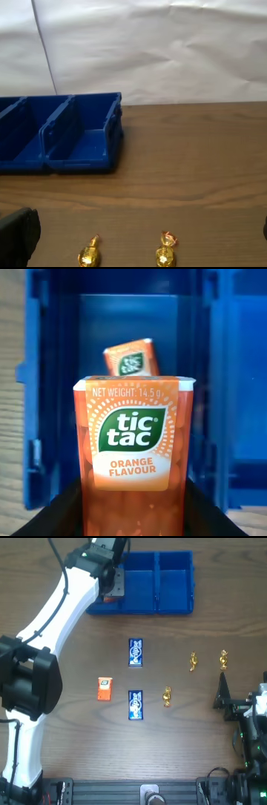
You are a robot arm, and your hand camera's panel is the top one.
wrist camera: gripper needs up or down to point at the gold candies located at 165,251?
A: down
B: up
A
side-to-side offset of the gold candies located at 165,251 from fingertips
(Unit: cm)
right by 1.0 cm
